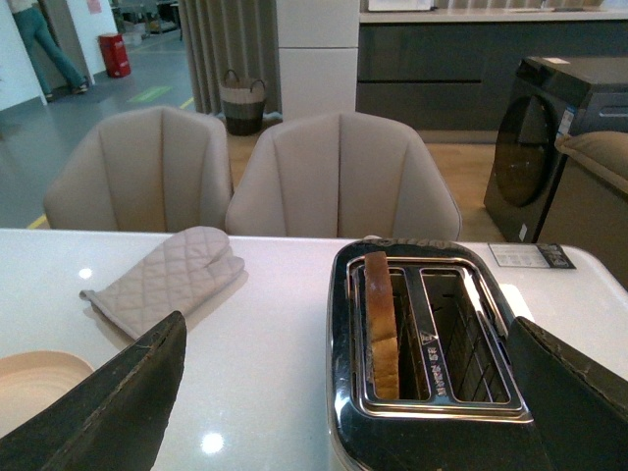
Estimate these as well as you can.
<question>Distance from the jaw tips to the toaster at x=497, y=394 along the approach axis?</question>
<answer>11.3 centimetres</answer>
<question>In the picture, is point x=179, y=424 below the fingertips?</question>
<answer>yes</answer>
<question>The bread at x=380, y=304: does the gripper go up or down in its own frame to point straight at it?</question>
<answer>down</answer>
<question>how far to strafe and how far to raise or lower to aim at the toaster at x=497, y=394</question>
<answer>12.6 centimetres to the right, 17.0 centimetres down</answer>
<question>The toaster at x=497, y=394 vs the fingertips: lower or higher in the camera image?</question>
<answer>lower</answer>
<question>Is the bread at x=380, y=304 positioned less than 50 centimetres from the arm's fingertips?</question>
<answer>yes</answer>
